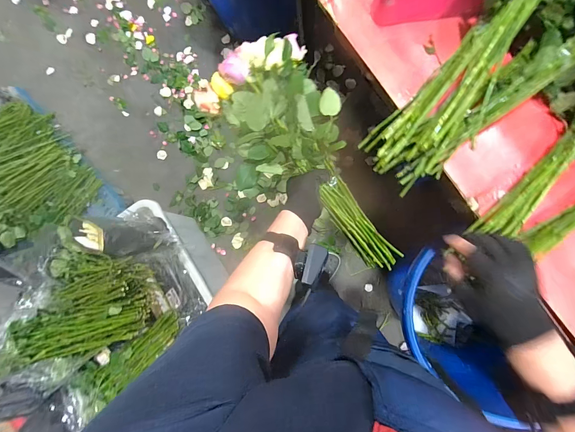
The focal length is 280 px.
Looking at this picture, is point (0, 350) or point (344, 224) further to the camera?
point (0, 350)

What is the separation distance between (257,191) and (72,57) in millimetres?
1327

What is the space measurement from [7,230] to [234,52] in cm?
130.4

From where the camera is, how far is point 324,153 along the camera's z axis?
1.767 ft

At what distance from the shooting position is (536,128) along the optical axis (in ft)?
1.678

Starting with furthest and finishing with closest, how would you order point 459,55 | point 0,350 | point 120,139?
point 120,139, point 0,350, point 459,55

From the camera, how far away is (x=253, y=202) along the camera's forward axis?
1370 millimetres

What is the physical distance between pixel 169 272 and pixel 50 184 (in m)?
0.799

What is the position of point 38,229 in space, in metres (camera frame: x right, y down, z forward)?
(-1.062, 0.059, 1.207)

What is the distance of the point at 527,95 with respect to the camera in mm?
443

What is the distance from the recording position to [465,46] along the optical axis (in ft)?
1.569

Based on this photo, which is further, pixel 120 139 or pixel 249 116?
pixel 120 139

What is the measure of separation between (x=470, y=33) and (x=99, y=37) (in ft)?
6.099

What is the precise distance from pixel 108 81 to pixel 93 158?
0.435 metres

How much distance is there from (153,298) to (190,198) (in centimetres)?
66.0

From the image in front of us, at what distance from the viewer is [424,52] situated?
1.764ft

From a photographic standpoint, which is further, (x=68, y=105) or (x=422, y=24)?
(x=68, y=105)

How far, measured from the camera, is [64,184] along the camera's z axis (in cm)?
124.4

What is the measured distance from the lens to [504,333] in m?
0.323

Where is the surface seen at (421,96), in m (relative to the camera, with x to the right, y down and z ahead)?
(0.231, -0.207, 0.491)

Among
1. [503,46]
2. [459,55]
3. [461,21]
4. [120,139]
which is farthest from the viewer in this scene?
[120,139]

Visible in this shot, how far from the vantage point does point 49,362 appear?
72.0cm

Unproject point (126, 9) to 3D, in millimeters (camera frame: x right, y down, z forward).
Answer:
(-903, -1155, 1586)
